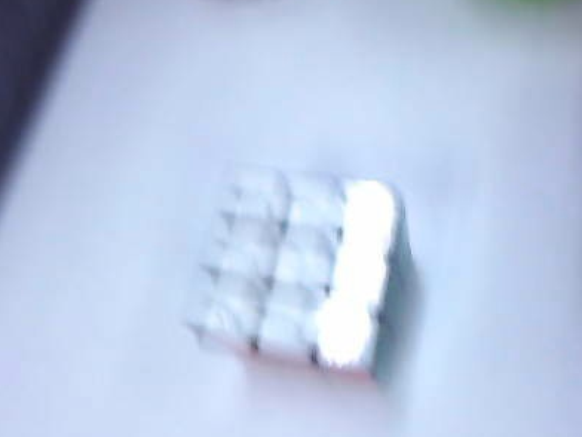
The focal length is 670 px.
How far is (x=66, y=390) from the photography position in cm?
27.7

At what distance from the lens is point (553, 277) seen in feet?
0.832

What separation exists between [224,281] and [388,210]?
0.189 ft

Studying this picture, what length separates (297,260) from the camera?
21.6 centimetres

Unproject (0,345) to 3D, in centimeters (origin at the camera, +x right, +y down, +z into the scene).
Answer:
(-12.1, 5.3, 28.9)

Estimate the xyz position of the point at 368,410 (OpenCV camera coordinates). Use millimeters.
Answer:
(29, 72, 251)

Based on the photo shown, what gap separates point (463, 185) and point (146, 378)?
150 millimetres

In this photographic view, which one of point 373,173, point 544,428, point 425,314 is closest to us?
point 544,428

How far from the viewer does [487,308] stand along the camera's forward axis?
255 millimetres

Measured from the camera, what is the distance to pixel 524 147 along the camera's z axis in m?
0.274

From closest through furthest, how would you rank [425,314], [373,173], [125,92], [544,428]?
[544,428]
[425,314]
[373,173]
[125,92]

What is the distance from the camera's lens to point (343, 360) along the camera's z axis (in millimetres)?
203

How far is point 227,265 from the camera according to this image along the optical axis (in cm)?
22.1

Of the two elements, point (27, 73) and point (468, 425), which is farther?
point (27, 73)

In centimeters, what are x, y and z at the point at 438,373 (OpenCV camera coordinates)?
(5.5, 5.8, 25.0)

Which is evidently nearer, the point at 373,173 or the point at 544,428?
the point at 544,428

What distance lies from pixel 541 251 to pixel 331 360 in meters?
0.105

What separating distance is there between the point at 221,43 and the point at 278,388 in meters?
0.163

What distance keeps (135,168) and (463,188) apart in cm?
14.5

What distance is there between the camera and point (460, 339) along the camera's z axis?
9.95 inches

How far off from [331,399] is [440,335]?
0.048m

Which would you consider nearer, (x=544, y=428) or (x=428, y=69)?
(x=544, y=428)

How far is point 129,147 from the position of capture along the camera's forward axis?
1.020ft
